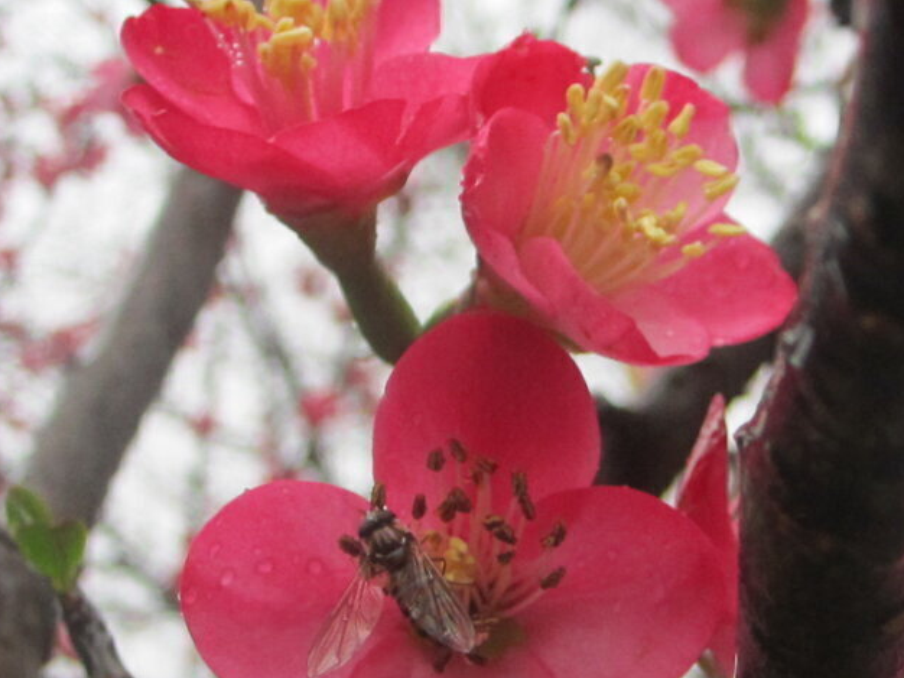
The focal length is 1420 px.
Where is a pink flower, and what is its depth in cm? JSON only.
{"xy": [491, 557], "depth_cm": 8.9}
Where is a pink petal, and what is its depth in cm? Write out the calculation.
Pixel: (716, 522)
Endpoints: (709, 401), (729, 675)
Size in pixels = √((729 - 709)² + (675 - 401)²) = 275 px
Physical size ≈ 1.7 cm
Distance from the camera = focal length · physical size / size in pixels = 1420 · 1.7 / 275 = 8.8 cm
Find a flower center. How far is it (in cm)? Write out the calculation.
Pixel: (628, 184)
Endpoints: (605, 68), (650, 279)
Size in pixels = √((650 - 605)² + (279 - 68)²) = 216 px
Physical size ≈ 1.4 cm
Distance from the camera = focal length · physical size / size in pixels = 1420 · 1.4 / 216 = 9.2 cm
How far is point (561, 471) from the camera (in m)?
0.087
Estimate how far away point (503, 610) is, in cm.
8.9
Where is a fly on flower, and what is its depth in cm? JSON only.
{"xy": [400, 584], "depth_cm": 7.9}
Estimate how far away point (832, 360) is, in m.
0.060
